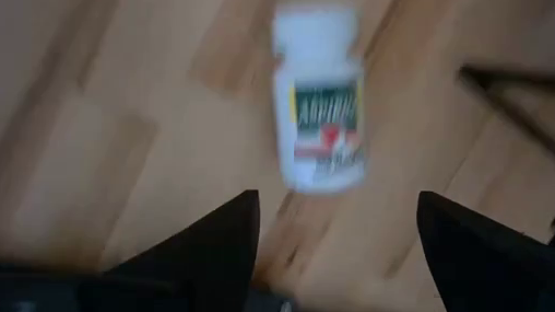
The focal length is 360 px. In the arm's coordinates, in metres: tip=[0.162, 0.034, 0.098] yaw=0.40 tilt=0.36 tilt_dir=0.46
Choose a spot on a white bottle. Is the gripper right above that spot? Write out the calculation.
White bottle: pixel (315, 29)
Spot straight below the gripper: (260, 118)
Error right in the picture ~ 0.027 m
Error up in the picture ~ 0.053 m
Picture right, in the arm's axes = (cos(yaw), sin(yaw)) = (cos(0.40), sin(0.40)) = (0.921, 0.389)
Picture up, in the arm's axes = (-sin(yaw), cos(yaw)) = (-0.389, 0.921)
Move = error right * picture right + error up * picture up = 0.027 * (0.921, 0.389) + 0.053 * (-0.389, 0.921) = (0.004, 0.059) m
New position = tip + move = (0.162, 0.034) + (0.004, 0.059) = (0.166, 0.093) m
Length of the move = sqrt(0.004**2 + 0.059**2) = 0.059 m
Lined up (within 0.02 m)? 0.059 >= 0.02, so no
